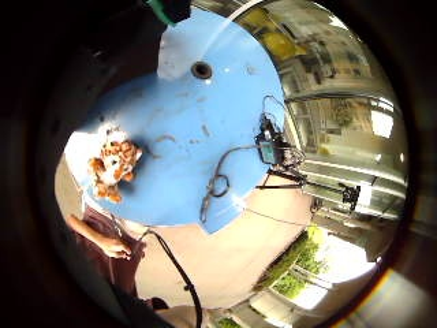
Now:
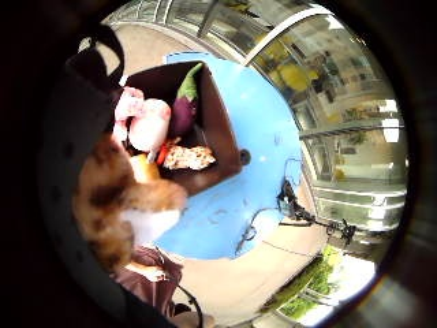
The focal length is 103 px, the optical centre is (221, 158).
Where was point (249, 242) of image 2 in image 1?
[219, 200]
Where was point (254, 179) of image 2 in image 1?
[219, 101]
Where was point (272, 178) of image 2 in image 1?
[247, 112]
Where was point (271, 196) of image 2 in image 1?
[246, 133]
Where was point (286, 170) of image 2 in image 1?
[265, 106]
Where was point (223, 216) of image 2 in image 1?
[171, 147]
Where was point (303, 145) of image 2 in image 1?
[288, 111]
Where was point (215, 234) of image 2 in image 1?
[160, 178]
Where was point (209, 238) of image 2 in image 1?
[153, 185]
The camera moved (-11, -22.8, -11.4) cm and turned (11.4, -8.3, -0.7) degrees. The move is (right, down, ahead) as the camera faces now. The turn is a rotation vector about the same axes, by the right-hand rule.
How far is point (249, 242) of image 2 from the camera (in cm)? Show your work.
Match in image 1: (219, 200)
Lens distortion: too large to triangulate
Depth by eye ≈ 46.4 cm
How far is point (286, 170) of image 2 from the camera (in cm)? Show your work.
Match in image 1: (265, 106)
Lens distortion: too large to triangulate
Depth by eye ≈ 56.6 cm
